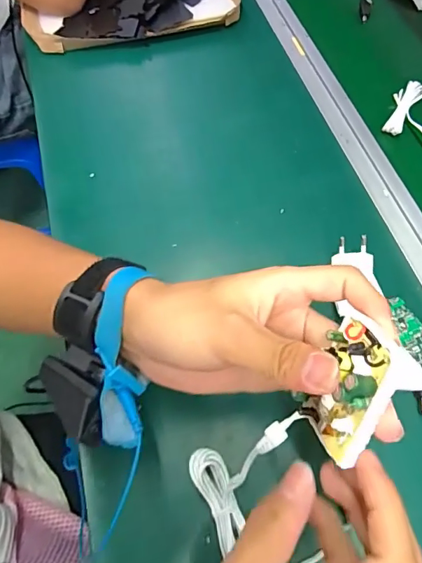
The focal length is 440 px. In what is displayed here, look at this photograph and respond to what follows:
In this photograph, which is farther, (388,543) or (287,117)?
(287,117)

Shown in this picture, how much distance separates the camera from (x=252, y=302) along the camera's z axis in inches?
9.09

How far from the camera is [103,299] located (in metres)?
0.271

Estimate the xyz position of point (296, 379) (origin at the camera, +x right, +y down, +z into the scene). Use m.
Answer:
(0.039, 0.041, 0.206)

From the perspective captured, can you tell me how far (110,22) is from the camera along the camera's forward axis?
512mm

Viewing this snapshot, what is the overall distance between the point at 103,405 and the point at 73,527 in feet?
0.766

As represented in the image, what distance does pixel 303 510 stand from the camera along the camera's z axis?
20.4 centimetres

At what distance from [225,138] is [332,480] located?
342 millimetres

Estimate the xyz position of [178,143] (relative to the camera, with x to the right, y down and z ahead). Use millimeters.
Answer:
(-35, -153, 468)

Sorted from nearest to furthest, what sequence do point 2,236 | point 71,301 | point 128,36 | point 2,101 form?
point 71,301 < point 2,236 < point 128,36 < point 2,101

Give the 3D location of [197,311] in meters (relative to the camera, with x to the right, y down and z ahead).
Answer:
(-0.005, 0.012, 0.226)

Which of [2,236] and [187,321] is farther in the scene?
[2,236]

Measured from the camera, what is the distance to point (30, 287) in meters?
0.333

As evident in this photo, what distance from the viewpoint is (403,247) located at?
0.399 metres

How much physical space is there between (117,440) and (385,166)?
1.134 ft

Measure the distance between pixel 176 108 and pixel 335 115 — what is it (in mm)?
181

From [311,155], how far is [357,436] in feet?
1.013

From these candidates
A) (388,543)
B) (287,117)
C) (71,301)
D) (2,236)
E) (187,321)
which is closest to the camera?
(388,543)

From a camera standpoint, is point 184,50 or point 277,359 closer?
point 277,359

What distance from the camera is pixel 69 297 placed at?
0.933ft

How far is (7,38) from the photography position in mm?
706

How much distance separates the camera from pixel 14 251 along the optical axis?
0.339m

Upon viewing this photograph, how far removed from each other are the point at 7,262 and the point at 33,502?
0.243 metres
